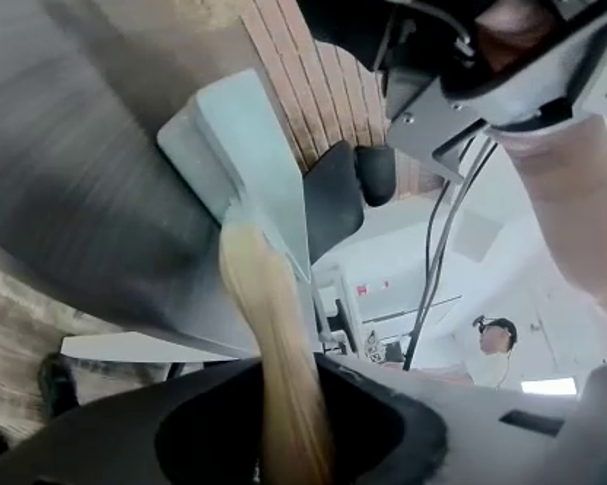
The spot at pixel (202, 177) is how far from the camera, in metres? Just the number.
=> 0.117
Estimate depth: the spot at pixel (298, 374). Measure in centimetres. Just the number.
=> 8.0
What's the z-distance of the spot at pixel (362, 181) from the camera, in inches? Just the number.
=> 38.5
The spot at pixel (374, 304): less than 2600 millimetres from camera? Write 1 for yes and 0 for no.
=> 1
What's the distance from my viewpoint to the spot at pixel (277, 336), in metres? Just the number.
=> 0.087
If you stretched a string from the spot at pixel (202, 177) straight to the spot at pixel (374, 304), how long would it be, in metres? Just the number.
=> 1.716
